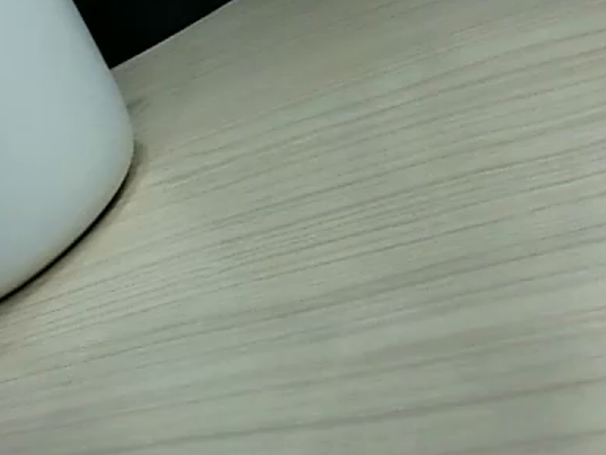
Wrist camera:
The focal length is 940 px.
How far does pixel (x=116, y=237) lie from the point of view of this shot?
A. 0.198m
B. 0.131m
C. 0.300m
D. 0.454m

A

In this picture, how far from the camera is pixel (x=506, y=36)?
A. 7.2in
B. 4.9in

A

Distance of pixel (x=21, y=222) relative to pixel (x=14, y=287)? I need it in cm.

1.8cm

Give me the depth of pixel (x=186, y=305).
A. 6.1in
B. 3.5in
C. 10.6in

A

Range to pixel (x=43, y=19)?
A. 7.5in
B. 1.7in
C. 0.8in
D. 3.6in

A

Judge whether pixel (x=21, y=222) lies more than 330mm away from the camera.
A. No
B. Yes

A

